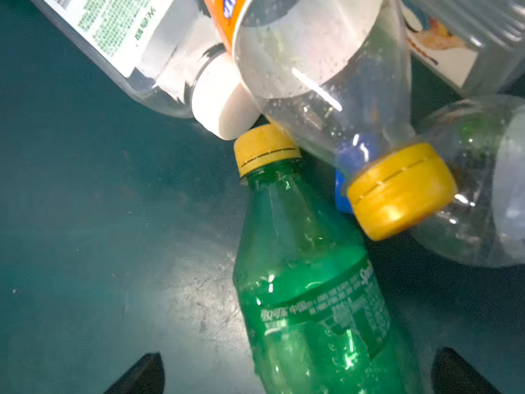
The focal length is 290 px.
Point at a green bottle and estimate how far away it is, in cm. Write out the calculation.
Pixel: (305, 282)
Endpoints: (247, 332), (381, 294)
Apparent span = √((381 − 247)² + (332 − 294)²) = 139 px
Actual span ≈ 5.5 cm
Distance = focal length × actual span / apparent span = 290 × 5.5 / 139 = 11.5 cm
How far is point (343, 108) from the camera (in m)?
0.09
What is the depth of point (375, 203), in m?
0.09
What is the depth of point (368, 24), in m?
0.09
